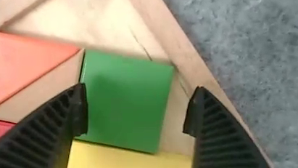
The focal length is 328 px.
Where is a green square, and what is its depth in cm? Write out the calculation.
Position in the image: (125, 99)
Endpoints: (114, 146), (130, 57)
Apparent size = √((130 - 114)² + (146 - 57)²) = 90 px
Actual size ≈ 4.1 cm
Depth = focal length × actual size / apparent size = 328 × 4.1 / 90 = 14.9 cm
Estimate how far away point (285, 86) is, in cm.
15.7
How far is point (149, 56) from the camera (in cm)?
15.4
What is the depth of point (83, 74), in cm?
14.7
